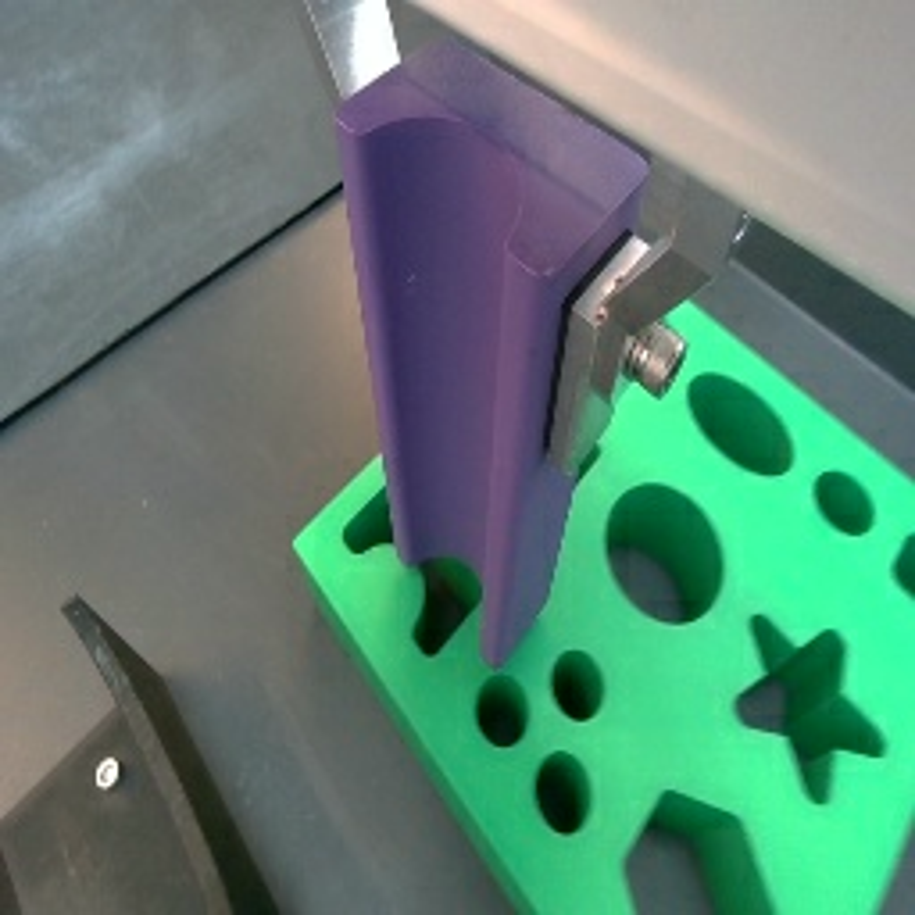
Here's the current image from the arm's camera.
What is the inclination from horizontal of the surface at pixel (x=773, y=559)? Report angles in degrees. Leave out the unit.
0
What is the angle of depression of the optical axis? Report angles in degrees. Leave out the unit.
56
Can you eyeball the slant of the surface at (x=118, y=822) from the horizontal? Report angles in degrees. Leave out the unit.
2
